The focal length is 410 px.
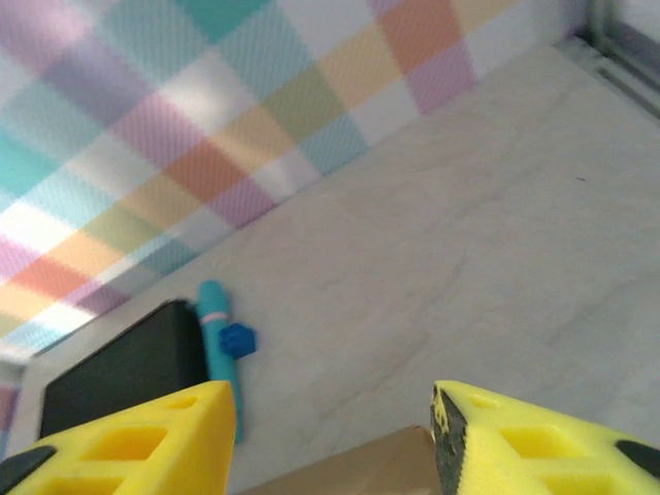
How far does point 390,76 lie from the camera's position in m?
0.541

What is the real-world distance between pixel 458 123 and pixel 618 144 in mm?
192

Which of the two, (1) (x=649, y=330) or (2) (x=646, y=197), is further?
(2) (x=646, y=197)

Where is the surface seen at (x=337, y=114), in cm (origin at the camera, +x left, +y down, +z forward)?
(-1.7, -18.8, 56.8)

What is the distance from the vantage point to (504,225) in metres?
0.457

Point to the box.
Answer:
(361, 469)

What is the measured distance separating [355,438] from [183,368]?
23.6 cm

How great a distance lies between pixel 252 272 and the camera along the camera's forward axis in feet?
2.057

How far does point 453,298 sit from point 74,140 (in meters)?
0.503

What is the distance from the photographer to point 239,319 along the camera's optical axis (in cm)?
59.4

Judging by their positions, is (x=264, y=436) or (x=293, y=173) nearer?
(x=264, y=436)

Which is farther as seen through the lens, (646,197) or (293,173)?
(293,173)

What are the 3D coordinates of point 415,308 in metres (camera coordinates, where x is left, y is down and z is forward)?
(-0.103, 0.069, 0.465)

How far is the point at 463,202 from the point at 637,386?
0.254 meters

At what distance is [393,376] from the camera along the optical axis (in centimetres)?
44.1

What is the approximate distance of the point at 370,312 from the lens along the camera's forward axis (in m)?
0.491

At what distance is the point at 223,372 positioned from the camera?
1.729 feet

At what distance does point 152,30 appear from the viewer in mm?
435
